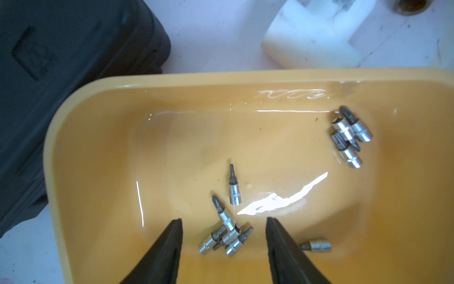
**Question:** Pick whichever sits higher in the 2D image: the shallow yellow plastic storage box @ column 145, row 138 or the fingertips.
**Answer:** In the 2D image, the shallow yellow plastic storage box @ column 145, row 138 appears higher than the fingertips.

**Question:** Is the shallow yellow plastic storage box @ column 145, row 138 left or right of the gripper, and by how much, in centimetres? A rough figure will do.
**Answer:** Looks like 7 cm to the left.

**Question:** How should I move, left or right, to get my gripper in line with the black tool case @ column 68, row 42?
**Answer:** The black tool case @ column 68, row 42? left.

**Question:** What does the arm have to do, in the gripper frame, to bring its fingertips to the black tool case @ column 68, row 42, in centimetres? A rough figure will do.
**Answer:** Shift 8 cm to the left, 9 cm up and 3 cm forward.

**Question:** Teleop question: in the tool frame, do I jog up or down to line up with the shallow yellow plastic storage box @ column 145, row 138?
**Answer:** Move up.

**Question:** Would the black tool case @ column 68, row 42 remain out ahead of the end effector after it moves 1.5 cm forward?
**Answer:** Yes.

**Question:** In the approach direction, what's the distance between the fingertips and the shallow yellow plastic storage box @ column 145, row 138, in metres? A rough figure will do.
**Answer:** Something like 0.07 m.

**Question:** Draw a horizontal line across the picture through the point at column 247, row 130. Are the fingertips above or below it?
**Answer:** In the picture, the fingertips are below the point at column 247, row 130.

